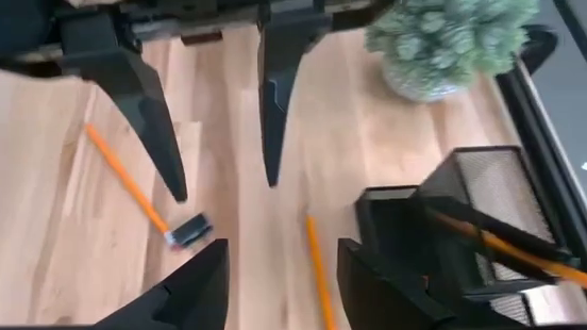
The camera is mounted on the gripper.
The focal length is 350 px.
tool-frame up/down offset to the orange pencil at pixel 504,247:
6 cm down
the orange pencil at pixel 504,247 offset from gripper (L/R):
16 cm to the right
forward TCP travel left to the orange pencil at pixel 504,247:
11 cm
